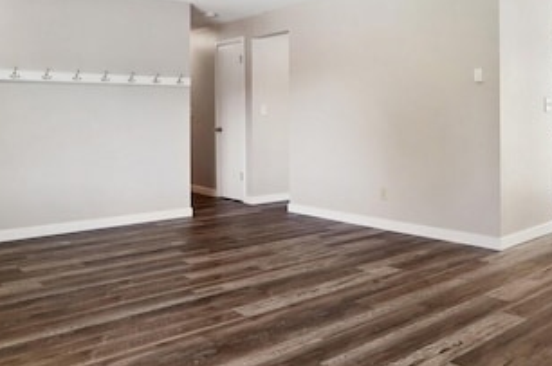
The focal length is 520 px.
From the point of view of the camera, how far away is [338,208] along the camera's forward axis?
5.69m

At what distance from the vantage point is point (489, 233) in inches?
164

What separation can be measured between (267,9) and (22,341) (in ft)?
15.3

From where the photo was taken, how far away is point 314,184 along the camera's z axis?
19.7 feet

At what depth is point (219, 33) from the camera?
772 centimetres

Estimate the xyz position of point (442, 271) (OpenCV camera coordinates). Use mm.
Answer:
(1200, 629, 3671)

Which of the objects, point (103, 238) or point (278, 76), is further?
point (278, 76)

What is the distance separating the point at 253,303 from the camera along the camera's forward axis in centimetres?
332

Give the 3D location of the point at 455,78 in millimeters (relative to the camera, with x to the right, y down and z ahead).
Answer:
(1568, -908, 4303)

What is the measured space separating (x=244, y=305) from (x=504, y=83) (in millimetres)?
2633

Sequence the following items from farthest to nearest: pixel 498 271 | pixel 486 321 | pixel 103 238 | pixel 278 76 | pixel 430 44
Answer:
pixel 278 76
pixel 103 238
pixel 430 44
pixel 498 271
pixel 486 321

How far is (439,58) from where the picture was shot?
441cm

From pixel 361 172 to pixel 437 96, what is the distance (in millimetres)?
1217

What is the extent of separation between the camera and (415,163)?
4.74 m

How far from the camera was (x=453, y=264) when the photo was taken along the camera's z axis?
3.82 m

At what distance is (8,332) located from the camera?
3.21 metres

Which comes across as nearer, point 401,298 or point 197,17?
point 401,298

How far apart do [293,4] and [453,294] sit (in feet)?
13.6

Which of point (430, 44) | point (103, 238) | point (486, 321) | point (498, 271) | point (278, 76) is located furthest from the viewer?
point (278, 76)

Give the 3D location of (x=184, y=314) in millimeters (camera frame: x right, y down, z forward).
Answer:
(-467, 720, 3243)

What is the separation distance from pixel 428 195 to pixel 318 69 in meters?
2.00

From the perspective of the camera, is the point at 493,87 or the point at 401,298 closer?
the point at 401,298

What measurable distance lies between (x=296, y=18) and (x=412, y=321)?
425 centimetres
